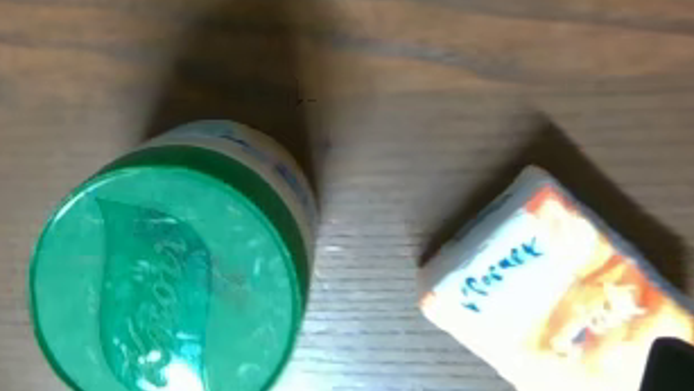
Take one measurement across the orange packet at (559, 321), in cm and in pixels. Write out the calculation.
Physical size ≈ 5.2 cm
Edges: (504, 377), (632, 249)
Size in pixels = sqrt((632 - 504)^2 + (377 - 249)^2) = 181 px
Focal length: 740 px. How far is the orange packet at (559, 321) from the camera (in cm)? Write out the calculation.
Distance from the camera = focal length * physical size / size in pixels = 740 * 5.2 / 181 = 21.3 cm
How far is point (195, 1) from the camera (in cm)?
24.0
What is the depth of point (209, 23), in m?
0.240
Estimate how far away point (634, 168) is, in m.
0.230
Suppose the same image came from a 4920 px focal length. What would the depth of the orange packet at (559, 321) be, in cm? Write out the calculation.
Distance from the camera = focal length * physical size / size in pixels = 4920 * 5.2 / 181 = 141.3 cm
